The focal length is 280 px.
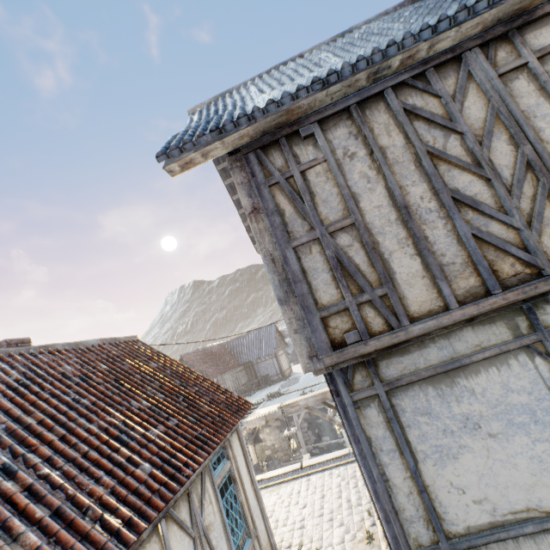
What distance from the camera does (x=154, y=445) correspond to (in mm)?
4582

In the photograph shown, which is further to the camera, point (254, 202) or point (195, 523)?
point (195, 523)

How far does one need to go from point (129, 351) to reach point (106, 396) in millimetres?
2474

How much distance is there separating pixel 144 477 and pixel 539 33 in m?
7.48

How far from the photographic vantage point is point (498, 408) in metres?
3.24

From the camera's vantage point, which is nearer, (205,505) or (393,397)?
(393,397)

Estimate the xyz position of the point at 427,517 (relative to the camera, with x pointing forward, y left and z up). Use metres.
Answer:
(3.21, -1.78, -2.84)

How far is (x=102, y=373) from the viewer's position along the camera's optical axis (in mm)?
6012

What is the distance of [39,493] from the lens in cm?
306

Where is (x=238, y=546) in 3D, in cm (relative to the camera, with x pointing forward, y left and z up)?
(489, 65, -484)

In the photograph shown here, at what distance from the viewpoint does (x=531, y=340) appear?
3.24m

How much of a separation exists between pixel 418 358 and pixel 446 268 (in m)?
1.22

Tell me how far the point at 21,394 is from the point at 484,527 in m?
6.58

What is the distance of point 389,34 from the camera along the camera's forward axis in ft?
15.0

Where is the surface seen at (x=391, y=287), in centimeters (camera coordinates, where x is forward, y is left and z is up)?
(307, -130, -14)

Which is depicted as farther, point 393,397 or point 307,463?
point 307,463

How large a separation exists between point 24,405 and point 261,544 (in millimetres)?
5151

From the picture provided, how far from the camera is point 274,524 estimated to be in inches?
284

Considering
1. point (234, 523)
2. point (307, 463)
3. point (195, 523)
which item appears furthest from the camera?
point (307, 463)

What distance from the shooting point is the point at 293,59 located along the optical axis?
19.9ft

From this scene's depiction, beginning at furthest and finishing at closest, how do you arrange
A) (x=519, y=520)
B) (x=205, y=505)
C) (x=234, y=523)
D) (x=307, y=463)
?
(x=307, y=463) → (x=234, y=523) → (x=205, y=505) → (x=519, y=520)

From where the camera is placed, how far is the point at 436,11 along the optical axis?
4.31 meters

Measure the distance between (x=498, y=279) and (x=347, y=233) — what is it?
164 cm
